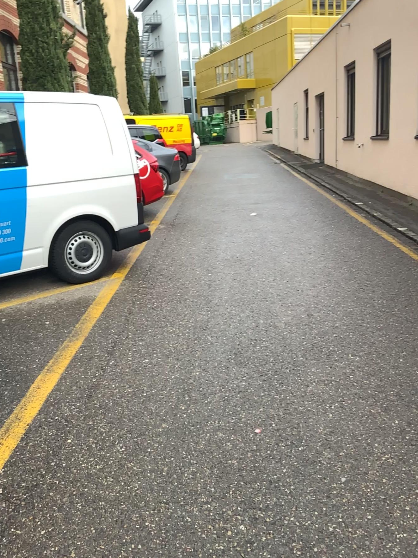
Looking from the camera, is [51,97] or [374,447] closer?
[374,447]

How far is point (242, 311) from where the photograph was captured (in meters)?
4.25

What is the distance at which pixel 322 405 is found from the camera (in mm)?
2813

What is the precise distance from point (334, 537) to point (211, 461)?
2.13 feet

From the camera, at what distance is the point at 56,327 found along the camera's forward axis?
4.03m

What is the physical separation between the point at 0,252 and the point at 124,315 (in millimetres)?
1314

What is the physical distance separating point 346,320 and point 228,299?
1.07 meters

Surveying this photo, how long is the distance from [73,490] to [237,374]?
1.29 metres

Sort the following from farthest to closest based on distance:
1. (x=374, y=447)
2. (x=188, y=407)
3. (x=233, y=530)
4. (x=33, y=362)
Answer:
(x=33, y=362)
(x=188, y=407)
(x=374, y=447)
(x=233, y=530)

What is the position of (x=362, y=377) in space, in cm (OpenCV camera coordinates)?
(94, 60, 310)

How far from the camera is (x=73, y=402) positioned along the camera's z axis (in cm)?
290

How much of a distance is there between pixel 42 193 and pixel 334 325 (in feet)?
9.50

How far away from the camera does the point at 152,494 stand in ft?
7.13

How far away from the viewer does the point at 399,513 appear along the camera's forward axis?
203 cm

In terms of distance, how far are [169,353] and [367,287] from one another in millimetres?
2190

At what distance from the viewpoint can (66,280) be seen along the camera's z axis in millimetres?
4965

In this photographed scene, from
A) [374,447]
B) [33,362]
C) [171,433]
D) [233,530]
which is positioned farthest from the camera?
[33,362]

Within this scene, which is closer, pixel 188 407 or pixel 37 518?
pixel 37 518

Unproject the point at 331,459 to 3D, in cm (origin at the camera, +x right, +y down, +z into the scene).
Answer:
(57, 84, 236)

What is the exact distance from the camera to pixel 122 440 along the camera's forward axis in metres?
2.54

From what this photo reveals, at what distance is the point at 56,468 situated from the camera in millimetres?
2346

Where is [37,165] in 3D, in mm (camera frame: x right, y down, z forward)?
(-1598, -1061, 4624)
